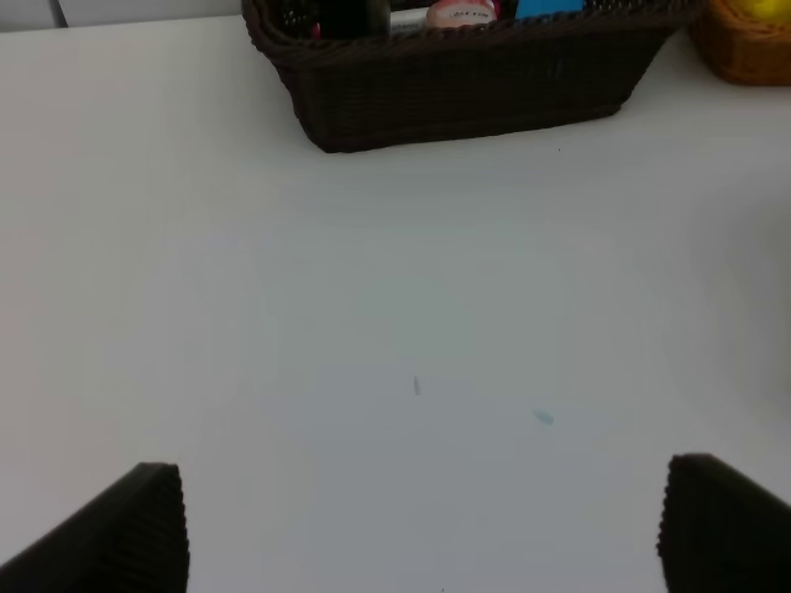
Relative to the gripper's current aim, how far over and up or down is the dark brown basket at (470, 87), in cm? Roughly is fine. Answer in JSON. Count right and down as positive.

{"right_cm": 4, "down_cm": -1}

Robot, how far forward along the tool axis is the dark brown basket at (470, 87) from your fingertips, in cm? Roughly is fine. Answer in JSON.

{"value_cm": 40}

